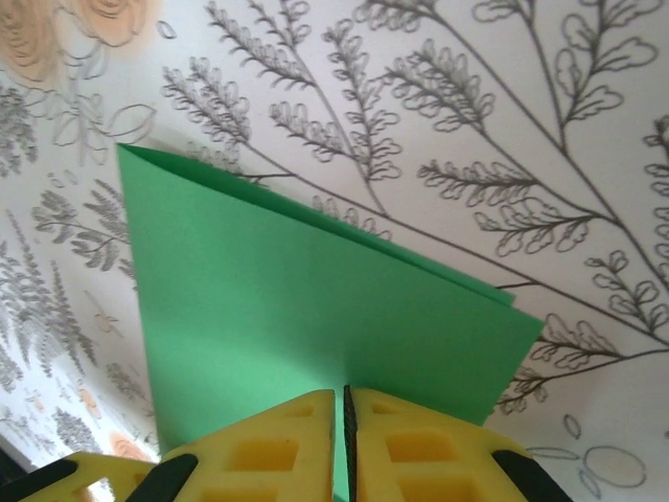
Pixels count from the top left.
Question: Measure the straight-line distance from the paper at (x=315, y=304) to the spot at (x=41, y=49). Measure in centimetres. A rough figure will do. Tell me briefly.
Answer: About 10 centimetres.

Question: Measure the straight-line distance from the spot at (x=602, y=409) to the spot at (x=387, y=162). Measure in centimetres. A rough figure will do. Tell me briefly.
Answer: About 6 centimetres.

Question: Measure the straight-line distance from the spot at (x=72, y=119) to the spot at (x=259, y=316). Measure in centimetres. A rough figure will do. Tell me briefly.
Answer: About 8 centimetres.

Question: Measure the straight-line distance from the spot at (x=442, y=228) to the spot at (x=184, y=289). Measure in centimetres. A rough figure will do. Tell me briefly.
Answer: About 7 centimetres.

